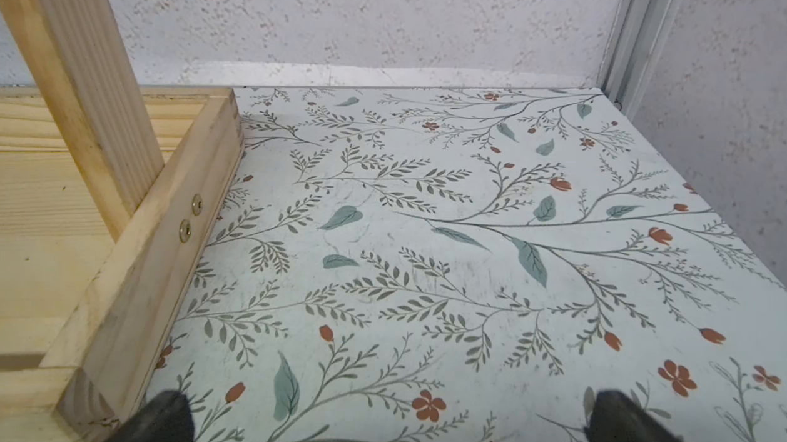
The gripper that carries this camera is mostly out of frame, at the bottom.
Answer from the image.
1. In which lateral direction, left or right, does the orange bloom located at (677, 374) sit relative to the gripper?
right
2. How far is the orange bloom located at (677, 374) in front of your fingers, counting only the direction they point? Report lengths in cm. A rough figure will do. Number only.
9
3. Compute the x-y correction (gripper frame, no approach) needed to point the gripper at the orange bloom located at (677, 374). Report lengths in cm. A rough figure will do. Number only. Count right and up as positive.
15, -10
